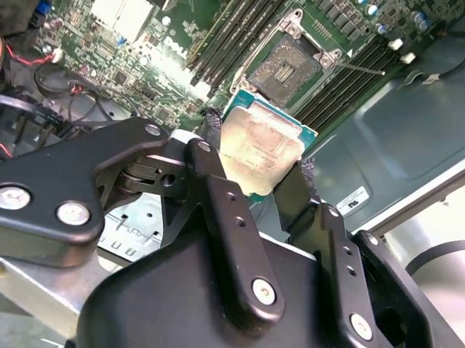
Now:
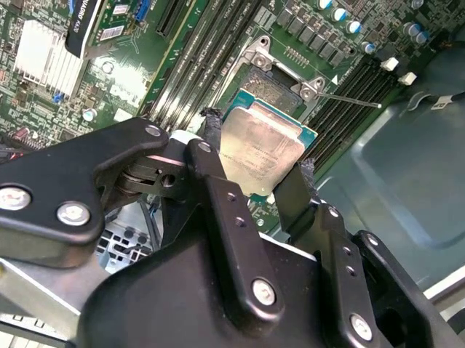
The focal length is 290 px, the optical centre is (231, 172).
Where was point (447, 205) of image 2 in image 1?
[422, 152]
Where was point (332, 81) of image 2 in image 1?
[348, 53]
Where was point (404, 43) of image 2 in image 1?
[409, 28]
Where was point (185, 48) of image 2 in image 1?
[233, 12]
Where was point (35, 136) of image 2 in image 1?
[93, 74]
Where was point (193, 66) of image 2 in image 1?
[237, 28]
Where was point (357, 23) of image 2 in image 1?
[375, 7]
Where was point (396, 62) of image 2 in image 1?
[401, 43]
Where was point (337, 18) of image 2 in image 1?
[359, 1]
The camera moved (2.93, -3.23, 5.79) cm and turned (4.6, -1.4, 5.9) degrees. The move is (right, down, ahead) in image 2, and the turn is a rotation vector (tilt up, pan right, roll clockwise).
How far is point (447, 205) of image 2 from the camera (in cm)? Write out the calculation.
Match in image 1: (422, 152)
Lens distortion: small
Without the rotation = (422, 152) rotated by (-4.6, 1.4, -5.9) degrees = (429, 155)
Shift in y = 155 - 205 = -50 px
Pixels from centre = 155 - 172 = -17 px
Depth = (focal length · move down - pixels from centre · move ahead) / shift = (290 · (-3.23) - (-17) · 5.79) / (-50) = (-936.7 - (-98.43)) / (-50) = -838.27 / (-50) = 16.8 cm
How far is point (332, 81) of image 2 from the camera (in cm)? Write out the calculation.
Match in image 1: (348, 53)
Lens distortion: small
Without the rotation = (348, 53) rotated by (-4.6, 1.4, -5.9) degrees = (341, 67)
Shift in y = 67 - 81 = -14 px
Pixels from centre = 67 - 172 = -105 px
Depth = (focal length · move down - pixels from centre · move ahead) / shift = (290 · (-3.23) - (-105) · 5.79) / (-14) = (-936.7 - (-607.95)) / (-14) = -328.75 / (-14) = 23.5 cm
